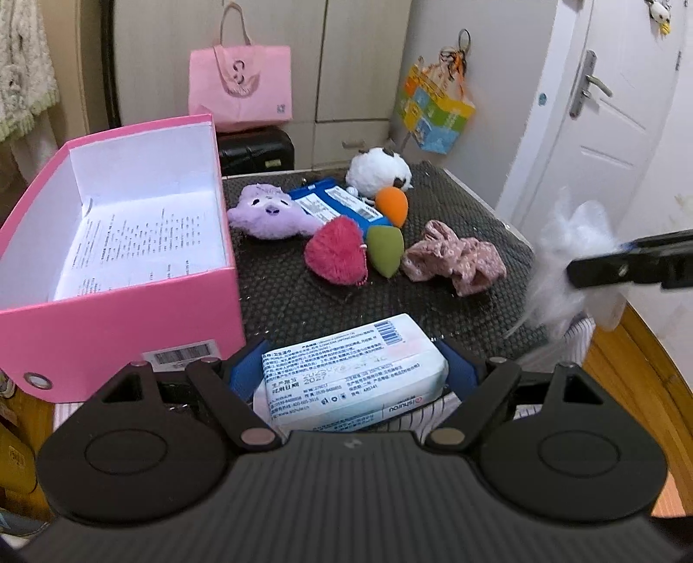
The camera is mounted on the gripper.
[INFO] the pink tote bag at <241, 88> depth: 82cm
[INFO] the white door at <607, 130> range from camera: 79cm
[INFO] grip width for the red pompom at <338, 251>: 6cm
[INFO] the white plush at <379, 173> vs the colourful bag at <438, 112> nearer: the white plush
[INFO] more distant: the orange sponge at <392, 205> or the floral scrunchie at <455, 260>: the orange sponge
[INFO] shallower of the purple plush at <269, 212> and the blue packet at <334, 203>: the purple plush
